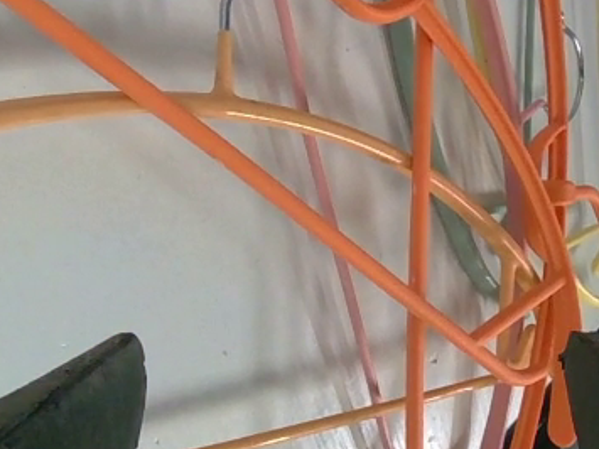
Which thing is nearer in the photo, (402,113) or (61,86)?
(61,86)

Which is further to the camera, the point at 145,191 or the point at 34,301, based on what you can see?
the point at 145,191

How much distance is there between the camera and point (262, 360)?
27.0 centimetres

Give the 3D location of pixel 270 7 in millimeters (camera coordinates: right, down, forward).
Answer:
(-10, -77, 265)

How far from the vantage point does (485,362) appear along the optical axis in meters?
0.27

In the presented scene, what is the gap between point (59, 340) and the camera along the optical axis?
0.22m

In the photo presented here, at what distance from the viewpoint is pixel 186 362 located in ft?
0.82

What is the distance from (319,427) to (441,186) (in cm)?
10.7

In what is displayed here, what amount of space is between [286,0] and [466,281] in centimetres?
15.9

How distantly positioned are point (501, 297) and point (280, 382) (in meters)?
0.12

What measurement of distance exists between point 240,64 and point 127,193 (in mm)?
62

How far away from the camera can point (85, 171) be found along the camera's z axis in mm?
224

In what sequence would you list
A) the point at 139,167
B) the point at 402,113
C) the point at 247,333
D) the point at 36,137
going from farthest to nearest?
the point at 402,113 → the point at 247,333 → the point at 139,167 → the point at 36,137

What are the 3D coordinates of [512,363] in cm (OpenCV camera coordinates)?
(10.1, 6.6, 33.5)

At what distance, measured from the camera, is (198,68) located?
24.8 centimetres

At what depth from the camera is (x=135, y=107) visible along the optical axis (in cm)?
20.7

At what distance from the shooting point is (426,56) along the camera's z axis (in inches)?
10.52

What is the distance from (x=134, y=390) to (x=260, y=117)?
0.365 ft

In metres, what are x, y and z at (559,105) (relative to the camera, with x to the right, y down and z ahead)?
(0.117, -0.054, 0.321)

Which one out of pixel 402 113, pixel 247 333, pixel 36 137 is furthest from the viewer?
pixel 402 113

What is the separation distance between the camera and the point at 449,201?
0.958 ft

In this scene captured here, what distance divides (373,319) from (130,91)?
0.15 m
